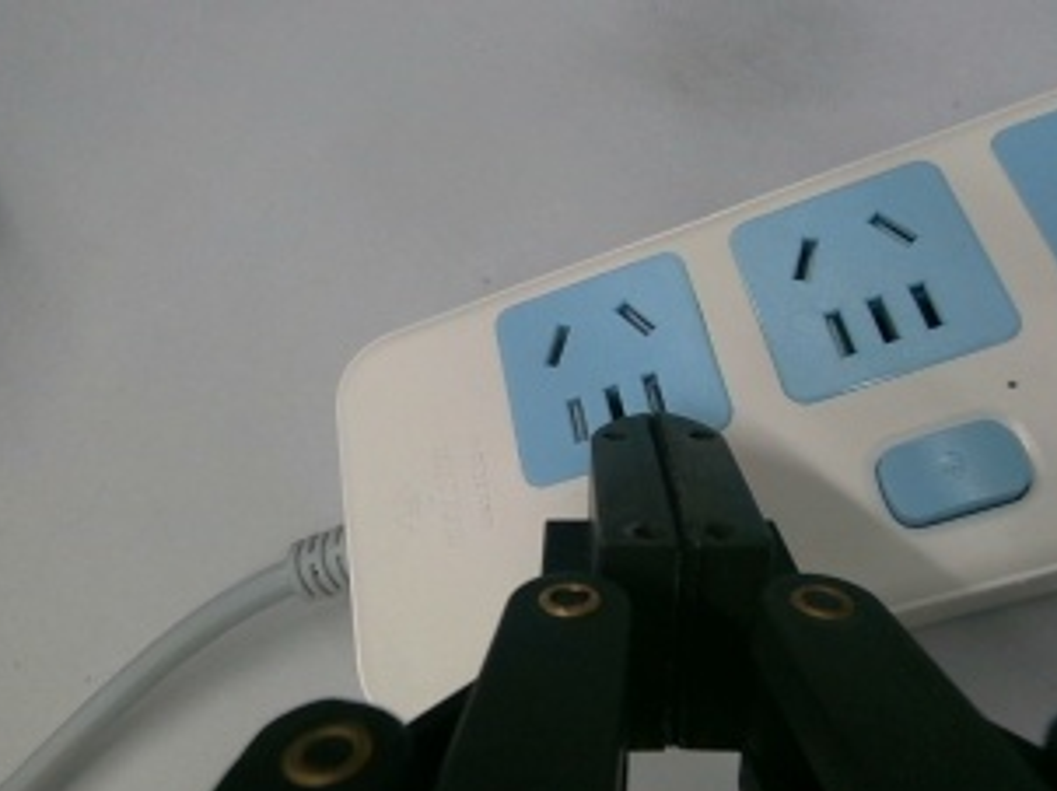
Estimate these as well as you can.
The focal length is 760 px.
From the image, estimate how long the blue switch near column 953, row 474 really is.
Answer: It's 1.8 centimeters long.
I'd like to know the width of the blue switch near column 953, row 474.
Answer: That'd be about 1.1 centimeters.
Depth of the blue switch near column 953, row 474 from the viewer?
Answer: 10.1 centimeters from the camera.
